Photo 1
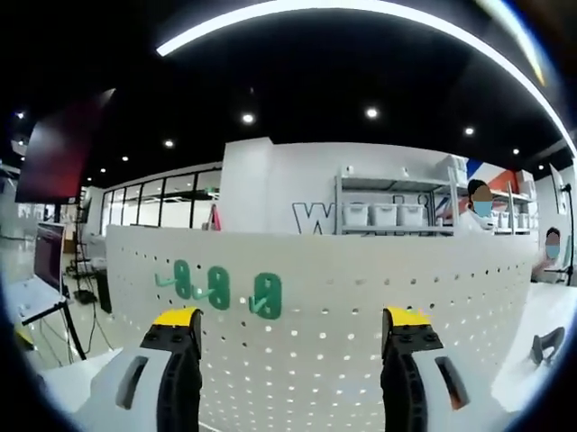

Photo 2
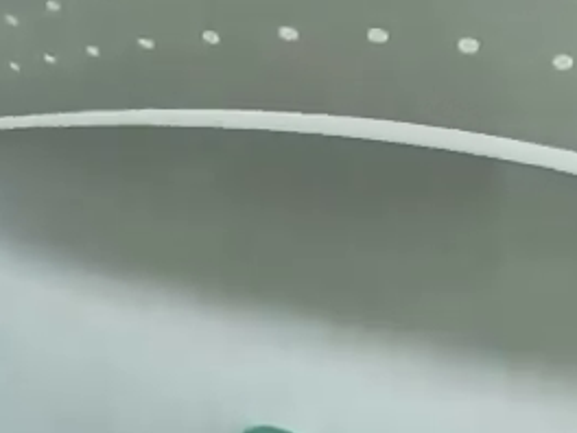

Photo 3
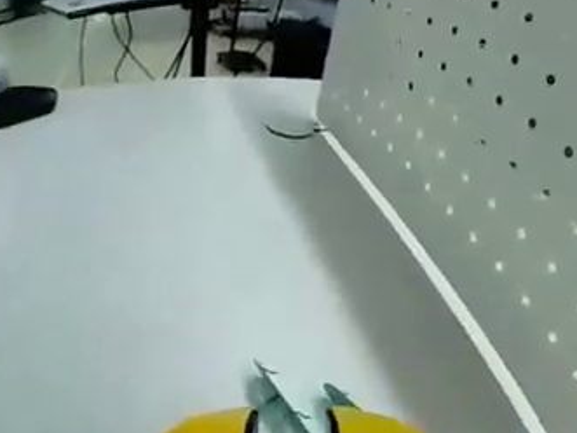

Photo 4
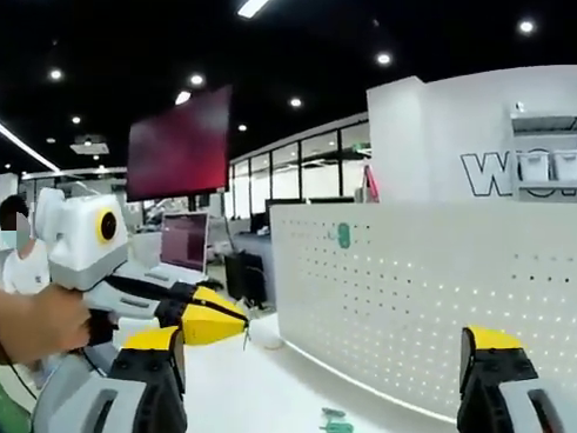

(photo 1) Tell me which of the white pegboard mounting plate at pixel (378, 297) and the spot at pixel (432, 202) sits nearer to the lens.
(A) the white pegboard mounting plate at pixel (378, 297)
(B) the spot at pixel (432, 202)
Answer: A
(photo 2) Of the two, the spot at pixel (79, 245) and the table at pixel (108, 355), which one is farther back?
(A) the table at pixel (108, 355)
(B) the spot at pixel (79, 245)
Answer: B
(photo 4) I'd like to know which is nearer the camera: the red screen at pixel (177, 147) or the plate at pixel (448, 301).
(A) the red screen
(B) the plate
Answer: B
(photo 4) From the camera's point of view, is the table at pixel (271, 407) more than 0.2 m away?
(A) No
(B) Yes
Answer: B
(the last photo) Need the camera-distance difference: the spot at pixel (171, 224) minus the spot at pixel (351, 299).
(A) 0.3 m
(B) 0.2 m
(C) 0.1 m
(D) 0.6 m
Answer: D
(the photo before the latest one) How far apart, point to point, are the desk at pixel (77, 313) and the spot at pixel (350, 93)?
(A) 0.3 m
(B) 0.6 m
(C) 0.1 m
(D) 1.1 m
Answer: A
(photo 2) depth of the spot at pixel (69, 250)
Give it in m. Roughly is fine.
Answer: 0.2 m
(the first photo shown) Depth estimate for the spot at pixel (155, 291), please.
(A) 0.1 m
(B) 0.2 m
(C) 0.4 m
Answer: B
